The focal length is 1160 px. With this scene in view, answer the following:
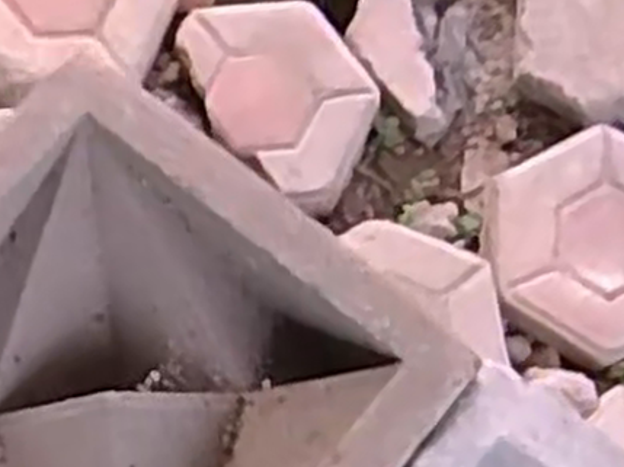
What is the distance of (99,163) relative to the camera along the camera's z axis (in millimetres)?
460

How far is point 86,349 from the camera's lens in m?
0.468

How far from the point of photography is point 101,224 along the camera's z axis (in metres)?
0.463

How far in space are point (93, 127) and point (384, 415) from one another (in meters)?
0.158

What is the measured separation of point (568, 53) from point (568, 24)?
0.034m

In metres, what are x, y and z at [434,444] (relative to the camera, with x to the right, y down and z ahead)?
(0.045, 0.078, 0.428)

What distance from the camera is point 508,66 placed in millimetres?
1204

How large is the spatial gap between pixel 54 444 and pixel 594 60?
33.75 inches

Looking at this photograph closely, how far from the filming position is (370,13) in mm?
1161

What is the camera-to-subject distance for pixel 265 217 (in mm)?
446

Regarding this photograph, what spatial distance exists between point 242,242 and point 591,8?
824mm

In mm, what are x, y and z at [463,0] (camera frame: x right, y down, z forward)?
(151, -234, 1224)

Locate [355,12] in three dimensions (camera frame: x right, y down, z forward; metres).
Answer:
(0.040, -0.212, 1.155)

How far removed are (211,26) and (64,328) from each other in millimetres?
681

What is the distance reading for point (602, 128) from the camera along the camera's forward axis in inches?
44.58

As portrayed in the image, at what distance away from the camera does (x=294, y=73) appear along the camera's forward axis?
1104 millimetres

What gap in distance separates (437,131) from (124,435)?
2.504 ft

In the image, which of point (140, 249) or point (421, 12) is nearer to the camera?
point (140, 249)

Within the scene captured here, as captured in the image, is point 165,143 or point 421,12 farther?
point 421,12

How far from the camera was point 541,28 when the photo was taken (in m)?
1.180
